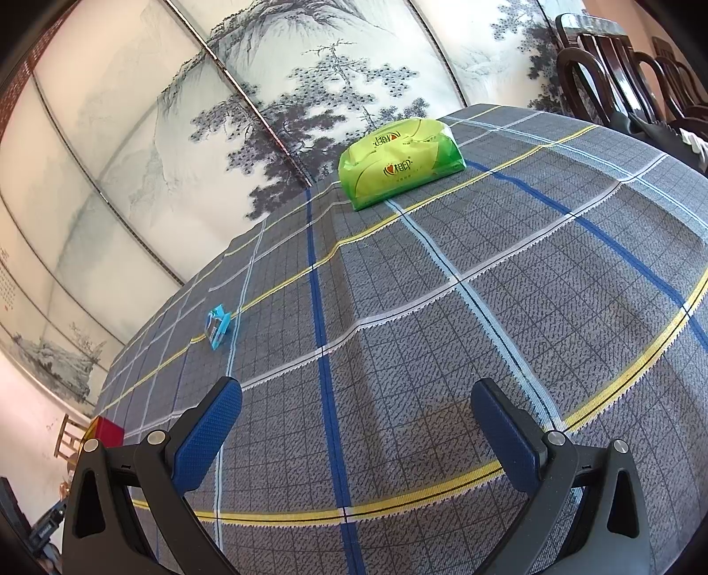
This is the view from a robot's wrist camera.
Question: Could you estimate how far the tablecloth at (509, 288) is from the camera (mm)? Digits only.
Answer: 141

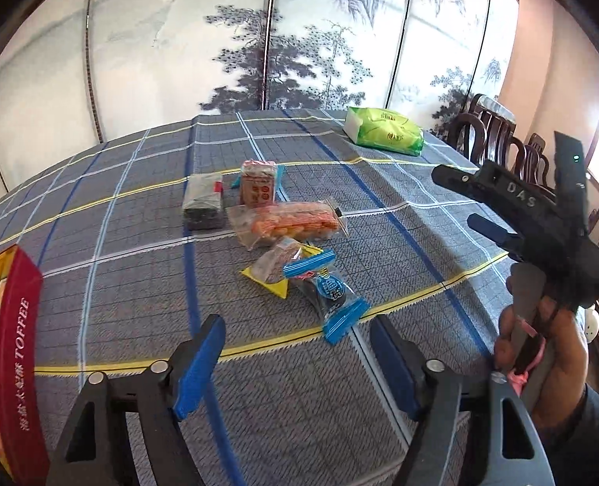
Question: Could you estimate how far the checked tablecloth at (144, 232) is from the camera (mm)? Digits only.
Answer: 207

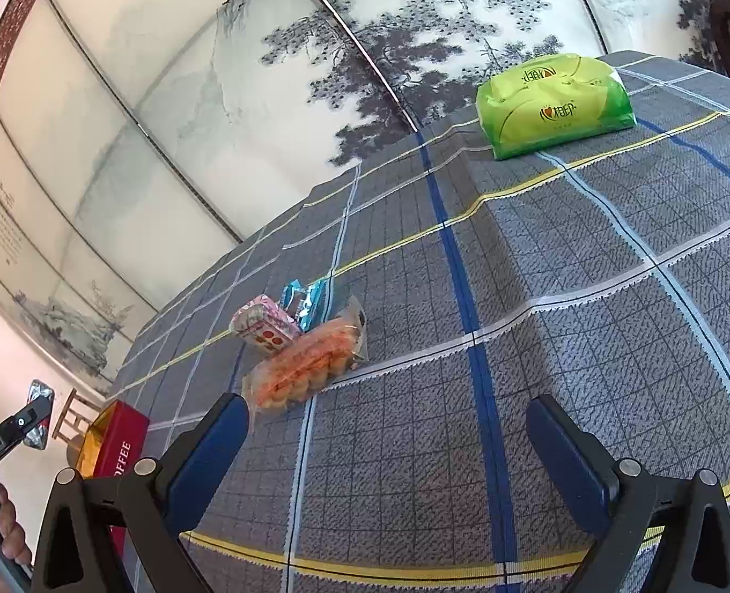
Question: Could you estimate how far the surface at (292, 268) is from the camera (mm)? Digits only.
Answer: 360

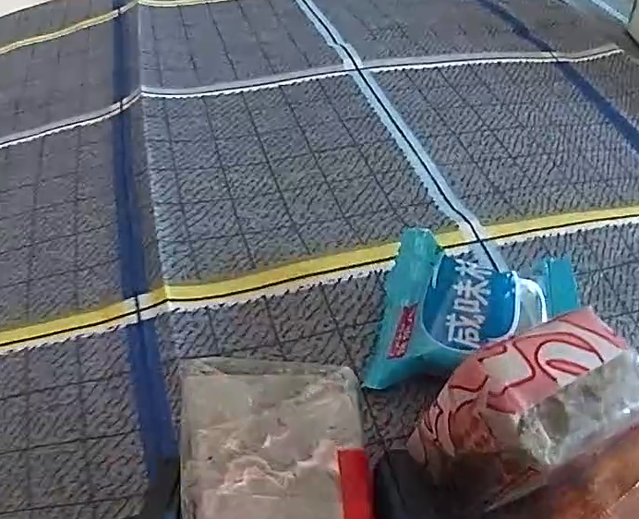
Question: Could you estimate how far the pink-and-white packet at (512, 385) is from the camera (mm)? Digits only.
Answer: 87

